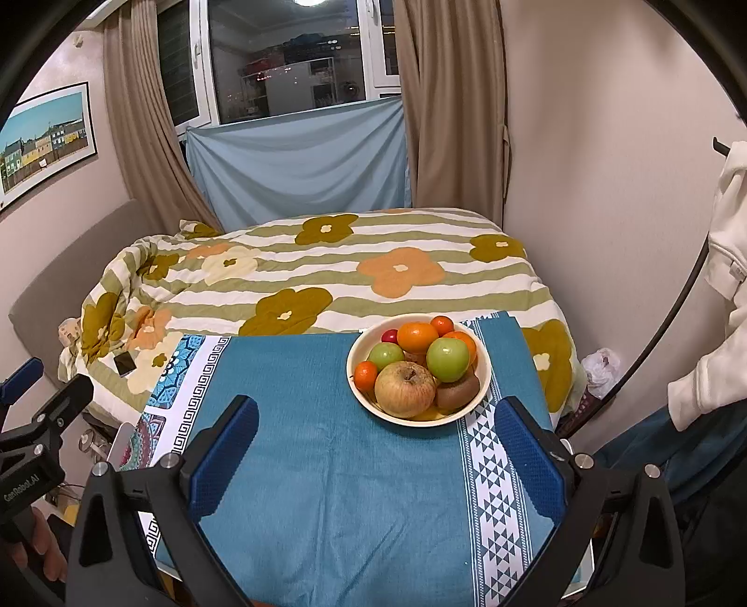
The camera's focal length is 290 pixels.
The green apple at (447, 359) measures 53 mm across.
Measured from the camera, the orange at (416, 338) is 383 mm away.
